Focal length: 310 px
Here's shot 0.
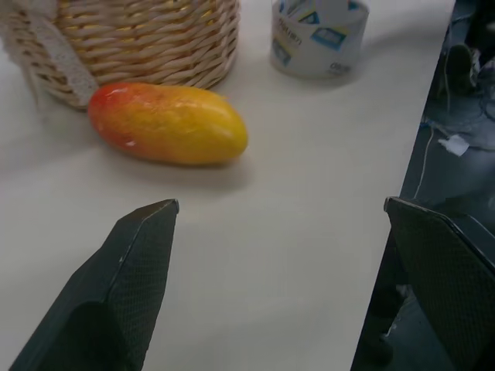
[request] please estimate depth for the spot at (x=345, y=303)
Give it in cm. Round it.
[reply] 15 cm.
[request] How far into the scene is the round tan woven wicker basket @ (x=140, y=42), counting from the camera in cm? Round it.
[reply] 20 cm.
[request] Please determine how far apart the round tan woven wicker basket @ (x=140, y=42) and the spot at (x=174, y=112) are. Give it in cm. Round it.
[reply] 6 cm.
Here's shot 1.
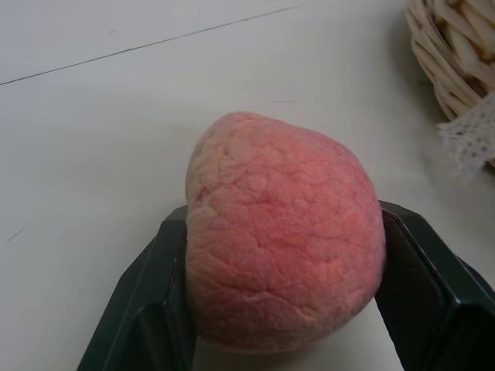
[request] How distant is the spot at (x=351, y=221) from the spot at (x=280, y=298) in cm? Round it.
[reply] 2 cm.
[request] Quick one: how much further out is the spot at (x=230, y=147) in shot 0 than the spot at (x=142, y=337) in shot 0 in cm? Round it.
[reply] 12 cm.
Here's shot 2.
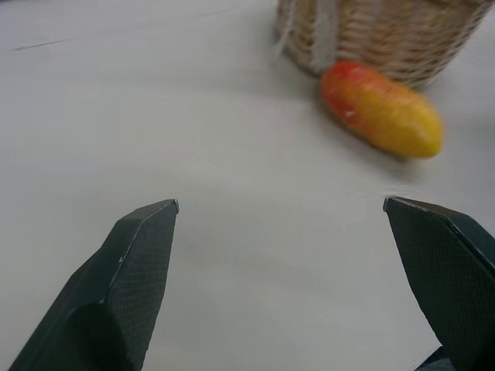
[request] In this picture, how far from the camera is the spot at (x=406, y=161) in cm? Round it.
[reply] 26 cm.
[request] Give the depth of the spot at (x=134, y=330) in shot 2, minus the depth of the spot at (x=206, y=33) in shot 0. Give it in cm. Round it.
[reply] -16 cm.
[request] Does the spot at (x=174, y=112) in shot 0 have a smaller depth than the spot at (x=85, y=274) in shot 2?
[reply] No.
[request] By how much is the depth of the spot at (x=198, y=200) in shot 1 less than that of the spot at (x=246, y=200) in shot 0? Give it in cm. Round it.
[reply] 13 cm.
